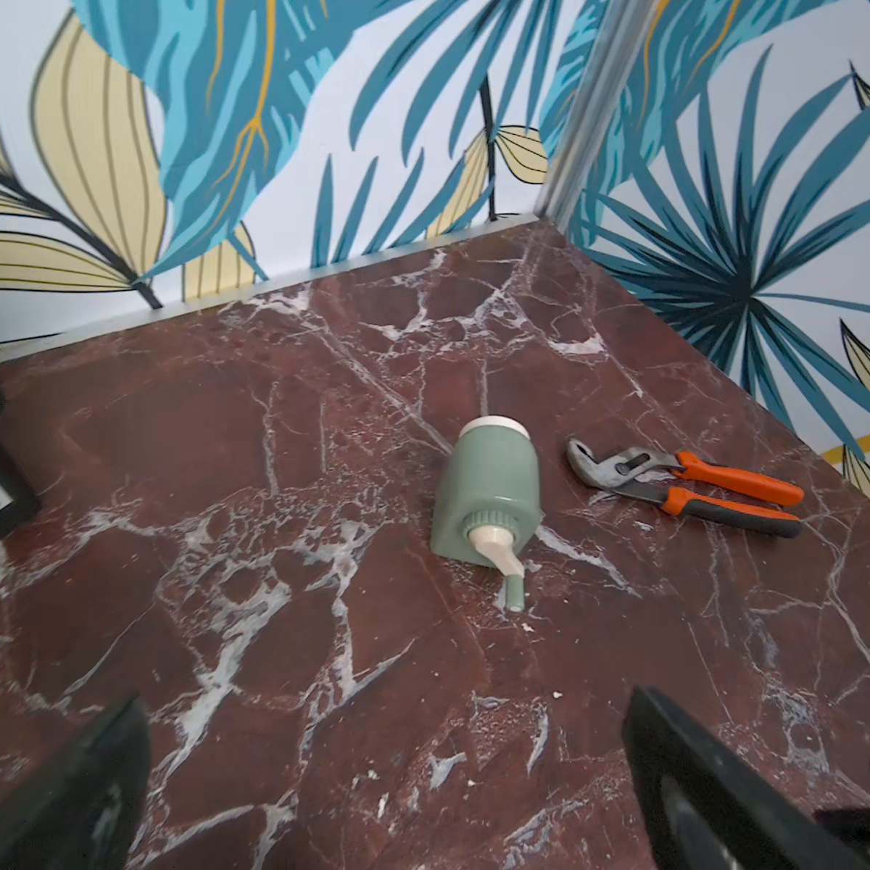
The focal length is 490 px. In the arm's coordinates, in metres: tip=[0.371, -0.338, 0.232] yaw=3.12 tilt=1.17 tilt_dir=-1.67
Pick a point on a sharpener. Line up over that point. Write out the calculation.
Sharpener: pixel (488, 490)
Where the gripper would land: (319, 804)
Offset right in the image ≈ 0.082 m
Offset up in the image ≈ 0.138 m
Image right, in the arm's axes = (cos(yaw), sin(yaw)) = (cos(3.12), sin(3.12)) = (-1.000, 0.022)
Image up, in the arm's axes = (-sin(yaw), cos(yaw)) = (-0.022, -1.000)
Move = offset right · image right + offset up · image up = 0.082 · (-1.000, 0.022) + 0.138 · (-0.022, -1.000) = (-0.085, -0.136) m
New position = tip + move = (0.371, -0.338) + (-0.085, -0.136) = (0.286, -0.474) m
Distance to move = √((-0.085)² + (-0.136)²) = 0.160 m
Already lined up (within 0.02 m)? 0.160 ≥ 0.02, so no
